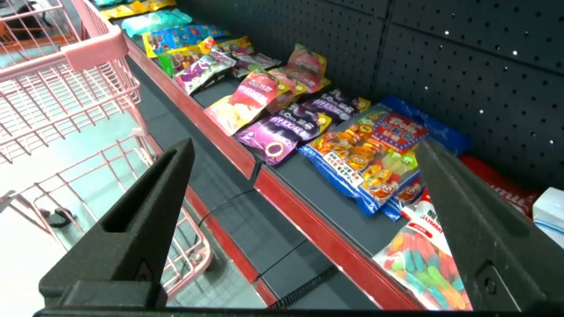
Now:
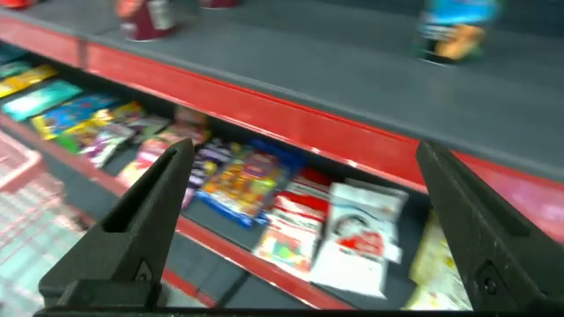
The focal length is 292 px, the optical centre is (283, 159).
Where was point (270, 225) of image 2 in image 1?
[414, 226]
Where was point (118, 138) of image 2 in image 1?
[218, 66]
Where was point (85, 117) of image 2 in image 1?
[190, 43]
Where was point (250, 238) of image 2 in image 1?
[371, 235]
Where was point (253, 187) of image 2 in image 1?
[385, 159]
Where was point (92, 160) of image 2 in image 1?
[184, 85]
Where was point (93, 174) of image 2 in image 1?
[182, 102]
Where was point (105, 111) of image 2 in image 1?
[211, 40]
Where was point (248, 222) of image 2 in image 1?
[372, 207]
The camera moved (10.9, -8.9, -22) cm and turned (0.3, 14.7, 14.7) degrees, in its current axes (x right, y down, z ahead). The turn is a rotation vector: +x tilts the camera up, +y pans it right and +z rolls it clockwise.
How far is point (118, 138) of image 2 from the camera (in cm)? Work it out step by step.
Match in image 1: (218, 66)
Lens distortion: small
Without the rotation = (218, 66) rotated by (-0.3, -14.7, -14.7) degrees = (109, 90)
Shift in y = 90 - 138 = -48 px
Pixels from centre = 90 - 159 = -69 px
Depth = (focal length × move down - pixels from centre × move ahead) / shift = (292 × (-8.9) - (-69) × (-22)) / (-48) = (-2598.8 - 1518) / (-48) = -4116.8 / (-48) = 85.8 cm
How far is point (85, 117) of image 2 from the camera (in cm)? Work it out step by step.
Match in image 1: (190, 43)
Lens distortion: small
Without the rotation = (190, 43) rotated by (-0.3, -14.7, -14.7) degrees = (67, 70)
Shift in y = 70 - 117 = -47 px
Pixels from centre = 70 - 159 = -89 px
Depth = (focal length × move down - pixels from centre × move ahead) / shift = (292 × (-8.9) - (-89) × (-22)) / (-47) = (-2598.8 - 1958) / (-47) = -4556.8 / (-47) = 97.0 cm
